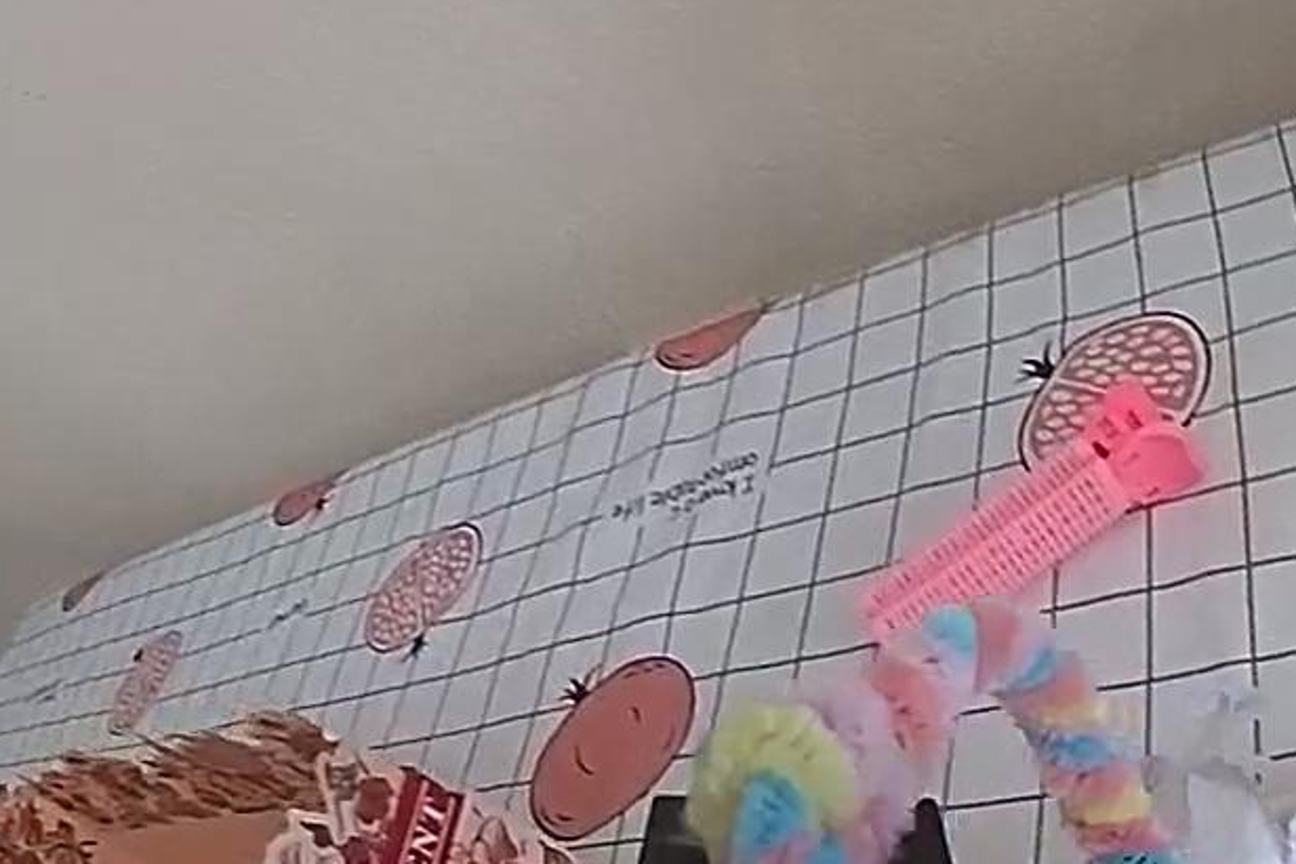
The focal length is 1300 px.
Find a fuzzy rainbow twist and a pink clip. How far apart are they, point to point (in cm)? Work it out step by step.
Fuzzy rainbow twist: at (794, 858), depth ≈ 10.5 cm
Pink clip: at (1132, 450), depth ≈ 34.6 cm
Gap across the image ≈ 10.5 cm
Depth gap = 34.6 − 10.5 = 24.1 cm
Straight-line distance = √(gap across the image² + depth gap²) = √(10.5² + 24.1²) = 26.3 cm
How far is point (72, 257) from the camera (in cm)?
69.3
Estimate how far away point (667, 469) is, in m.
0.510
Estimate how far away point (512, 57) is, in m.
0.540
